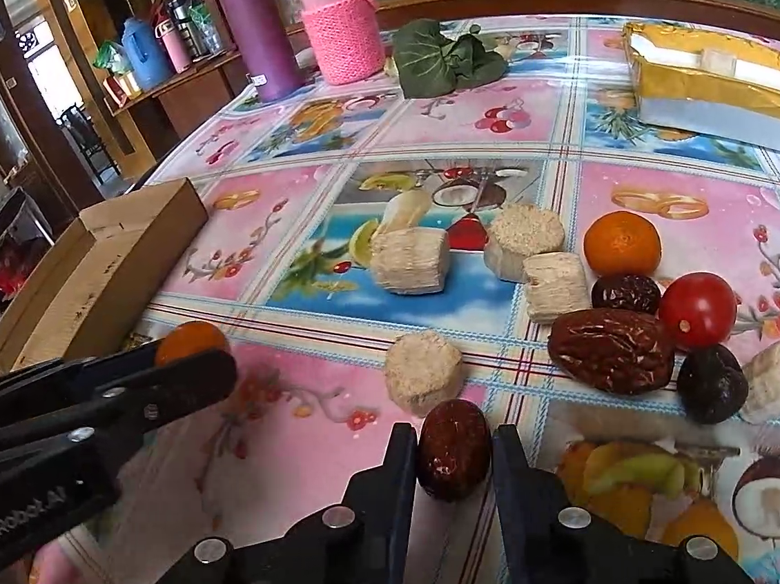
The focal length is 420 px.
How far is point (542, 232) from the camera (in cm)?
16.9
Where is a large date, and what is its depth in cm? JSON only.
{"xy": [618, 351], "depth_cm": 12.7}
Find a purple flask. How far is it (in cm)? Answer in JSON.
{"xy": [261, 25], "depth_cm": 37.4}
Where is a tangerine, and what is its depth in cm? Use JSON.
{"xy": [622, 240], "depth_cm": 15.1}
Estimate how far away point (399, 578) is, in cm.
7.3
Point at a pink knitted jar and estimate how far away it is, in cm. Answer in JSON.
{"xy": [342, 32], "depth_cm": 35.9}
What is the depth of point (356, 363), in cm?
16.9
